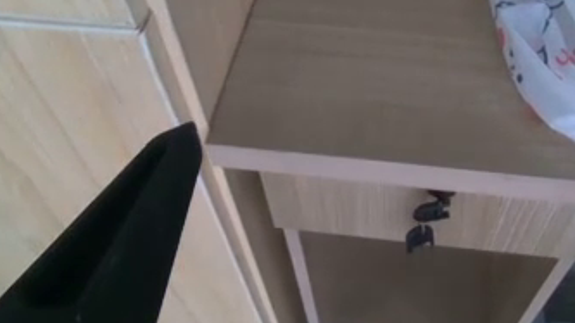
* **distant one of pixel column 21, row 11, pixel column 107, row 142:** Pixel column 107, row 142.
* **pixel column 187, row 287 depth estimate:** 0.660 meters.
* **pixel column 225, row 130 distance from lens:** 0.433 meters.
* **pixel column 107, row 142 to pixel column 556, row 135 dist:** 0.328 meters.
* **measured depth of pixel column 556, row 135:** 0.400 meters.
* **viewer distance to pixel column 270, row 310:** 0.707 meters.
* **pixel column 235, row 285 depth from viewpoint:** 0.633 meters.
